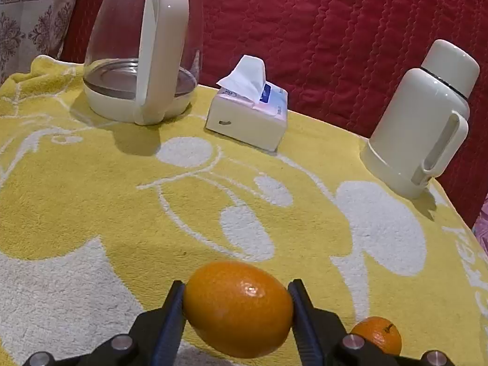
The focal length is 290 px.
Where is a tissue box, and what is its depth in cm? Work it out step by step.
Pixel: (247, 111)
Edges: (218, 89), (287, 113)
Size in the image = sqrt((287 - 218)^2 + (113 - 89)^2) = 73 px
True size ≈ 8.8 cm
Depth = focal length * true size / size in the image = 290 * 8.8 / 73 = 35.0 cm
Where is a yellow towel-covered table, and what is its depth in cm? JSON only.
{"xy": [53, 209], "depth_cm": 18.7}
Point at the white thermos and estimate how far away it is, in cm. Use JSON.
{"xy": [423, 125], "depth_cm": 33.1}
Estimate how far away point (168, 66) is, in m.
0.234
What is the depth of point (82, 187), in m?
0.211
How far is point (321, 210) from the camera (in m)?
0.285
